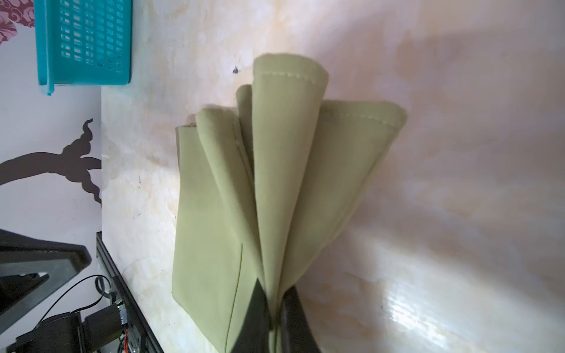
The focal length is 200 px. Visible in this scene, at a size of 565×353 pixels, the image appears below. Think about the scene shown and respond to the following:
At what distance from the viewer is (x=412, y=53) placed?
0.350 ft

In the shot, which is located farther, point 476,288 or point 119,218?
point 119,218

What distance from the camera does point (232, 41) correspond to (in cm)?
19.7

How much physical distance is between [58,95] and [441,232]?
790 millimetres

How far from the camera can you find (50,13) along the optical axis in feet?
0.881

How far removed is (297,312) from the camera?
6.8 centimetres

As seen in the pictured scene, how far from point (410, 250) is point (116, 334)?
555mm

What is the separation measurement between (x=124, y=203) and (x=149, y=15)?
1.166ft

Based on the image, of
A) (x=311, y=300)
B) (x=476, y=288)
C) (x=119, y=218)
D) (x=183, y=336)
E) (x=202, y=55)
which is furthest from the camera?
(x=119, y=218)

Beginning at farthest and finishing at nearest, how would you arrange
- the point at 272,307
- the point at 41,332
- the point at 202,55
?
the point at 41,332, the point at 202,55, the point at 272,307

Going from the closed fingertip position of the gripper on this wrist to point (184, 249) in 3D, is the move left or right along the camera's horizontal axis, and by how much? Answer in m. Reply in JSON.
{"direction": "left", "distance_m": 0.098}

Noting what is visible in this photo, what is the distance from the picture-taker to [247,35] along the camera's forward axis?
0.603ft

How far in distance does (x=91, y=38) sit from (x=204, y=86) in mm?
250

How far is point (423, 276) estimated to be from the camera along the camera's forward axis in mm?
107

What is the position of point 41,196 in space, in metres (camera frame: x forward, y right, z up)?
(0.533, -0.635, -0.062)

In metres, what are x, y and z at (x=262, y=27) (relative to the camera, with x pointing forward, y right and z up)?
(0.173, -0.013, 0.117)

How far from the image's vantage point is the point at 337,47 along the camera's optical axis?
0.433 feet

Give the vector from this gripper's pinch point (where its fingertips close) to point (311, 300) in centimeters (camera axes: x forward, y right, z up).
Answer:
(5.6, 2.6, -4.1)

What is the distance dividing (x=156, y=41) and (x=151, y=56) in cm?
2.5

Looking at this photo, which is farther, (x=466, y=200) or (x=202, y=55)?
(x=202, y=55)

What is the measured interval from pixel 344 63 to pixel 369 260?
0.119 metres

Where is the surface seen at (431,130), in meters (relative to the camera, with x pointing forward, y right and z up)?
(0.103, 0.081, 0.020)

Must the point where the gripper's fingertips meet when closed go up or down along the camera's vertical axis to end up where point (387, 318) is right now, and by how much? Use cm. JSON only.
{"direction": "down", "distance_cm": 3.2}

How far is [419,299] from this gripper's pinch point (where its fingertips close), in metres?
0.081

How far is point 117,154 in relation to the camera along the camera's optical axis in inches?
18.25

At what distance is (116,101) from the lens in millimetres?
450

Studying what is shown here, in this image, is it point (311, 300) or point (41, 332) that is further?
point (41, 332)
